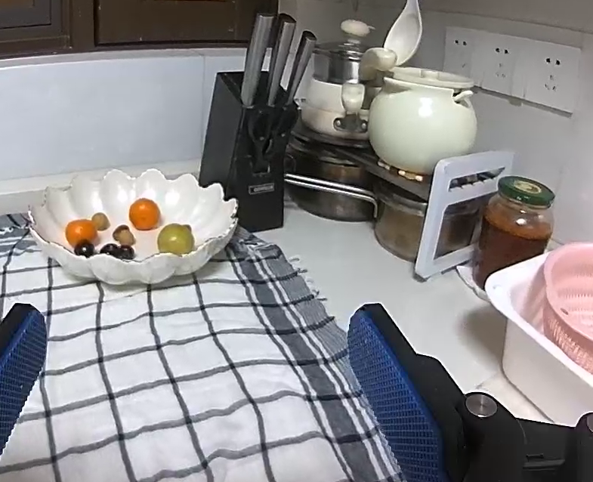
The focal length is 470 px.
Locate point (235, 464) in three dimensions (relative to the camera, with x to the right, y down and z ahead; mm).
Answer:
(-41, 181, 345)

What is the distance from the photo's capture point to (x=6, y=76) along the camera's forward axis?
57.6cm

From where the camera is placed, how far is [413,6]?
2.064ft

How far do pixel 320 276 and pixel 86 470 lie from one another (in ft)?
1.280

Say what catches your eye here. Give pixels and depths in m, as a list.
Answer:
- green fruit (176, 239): 0.580 m
- checked cloth (146, 377): 0.418 m
- white scalloped bowl (78, 197): 0.649 m
- knife block (251, 150): 0.660 m
- jar (514, 230): 0.558 m

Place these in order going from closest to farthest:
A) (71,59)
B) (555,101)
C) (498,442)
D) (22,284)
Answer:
(498,442), (22,284), (555,101), (71,59)

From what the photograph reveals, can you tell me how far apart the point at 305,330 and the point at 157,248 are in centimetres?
24.5

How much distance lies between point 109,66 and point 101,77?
0.84 inches

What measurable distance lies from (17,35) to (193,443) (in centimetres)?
74.3

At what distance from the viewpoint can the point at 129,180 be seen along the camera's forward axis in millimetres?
705

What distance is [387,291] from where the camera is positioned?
60.7 centimetres

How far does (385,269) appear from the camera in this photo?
2.148 feet

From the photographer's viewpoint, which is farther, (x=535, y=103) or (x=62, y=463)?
(x=535, y=103)

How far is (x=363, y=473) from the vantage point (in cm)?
34.8

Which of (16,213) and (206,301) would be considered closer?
(206,301)

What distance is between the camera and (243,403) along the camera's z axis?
1.337 feet

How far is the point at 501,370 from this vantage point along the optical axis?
474mm

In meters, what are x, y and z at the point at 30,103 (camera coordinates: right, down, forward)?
(-0.410, -0.210, 0.616)
